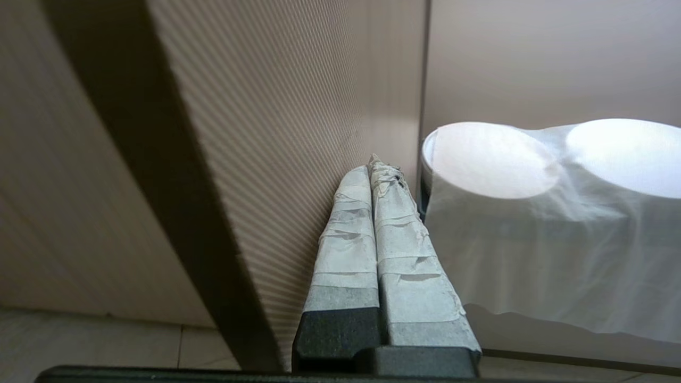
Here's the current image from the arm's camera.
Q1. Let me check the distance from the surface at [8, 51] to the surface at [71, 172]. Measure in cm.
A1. around 22 centimetres

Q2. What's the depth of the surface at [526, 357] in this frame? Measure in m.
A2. around 0.83 metres

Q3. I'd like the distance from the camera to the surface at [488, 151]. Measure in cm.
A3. around 67 centimetres

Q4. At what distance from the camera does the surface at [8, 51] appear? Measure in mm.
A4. around 497 millimetres

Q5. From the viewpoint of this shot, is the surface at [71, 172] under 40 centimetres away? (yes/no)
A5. no

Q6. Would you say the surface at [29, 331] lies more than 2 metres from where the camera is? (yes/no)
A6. no

